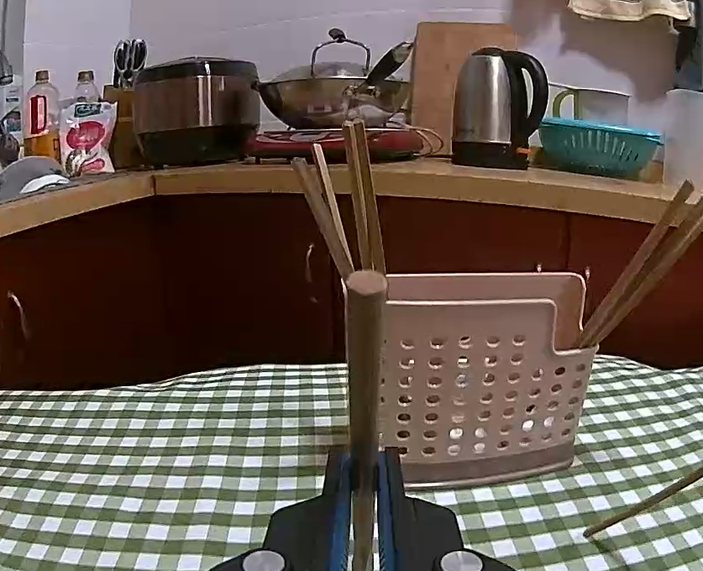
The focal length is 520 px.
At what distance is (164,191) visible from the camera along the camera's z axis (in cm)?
89.5

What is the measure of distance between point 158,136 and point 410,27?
0.685 m

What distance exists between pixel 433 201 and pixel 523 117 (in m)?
0.281

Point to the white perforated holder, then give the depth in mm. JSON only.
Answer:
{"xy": [482, 382], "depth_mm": 335}

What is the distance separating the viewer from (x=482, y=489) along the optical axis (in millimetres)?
353

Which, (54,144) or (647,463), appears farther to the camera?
(54,144)

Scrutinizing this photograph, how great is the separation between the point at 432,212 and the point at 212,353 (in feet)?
1.649

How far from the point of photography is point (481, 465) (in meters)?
0.357

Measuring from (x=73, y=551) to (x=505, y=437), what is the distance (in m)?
0.316

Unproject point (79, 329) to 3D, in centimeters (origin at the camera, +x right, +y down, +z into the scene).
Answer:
(-43.9, 6.2, 75.2)

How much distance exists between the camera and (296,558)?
0.078m

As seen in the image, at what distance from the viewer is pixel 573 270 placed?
71.9 centimetres

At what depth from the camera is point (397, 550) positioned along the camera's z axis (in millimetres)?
80

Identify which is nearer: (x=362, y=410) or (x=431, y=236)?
(x=362, y=410)

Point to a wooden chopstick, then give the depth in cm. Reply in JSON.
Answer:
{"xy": [364, 382], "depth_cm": 10.2}

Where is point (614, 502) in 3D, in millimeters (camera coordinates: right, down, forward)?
(197, 158, 326)

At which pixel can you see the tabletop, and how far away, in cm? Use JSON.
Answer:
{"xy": [70, 509], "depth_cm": 31.6}

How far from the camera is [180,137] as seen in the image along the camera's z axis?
99.1cm

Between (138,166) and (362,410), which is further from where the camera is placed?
(138,166)

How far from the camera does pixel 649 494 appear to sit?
0.329 meters
